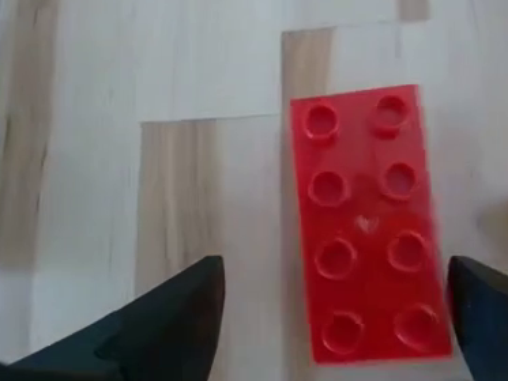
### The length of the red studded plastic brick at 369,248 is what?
Roughly 5.8 centimetres.

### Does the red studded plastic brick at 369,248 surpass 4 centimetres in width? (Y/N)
N

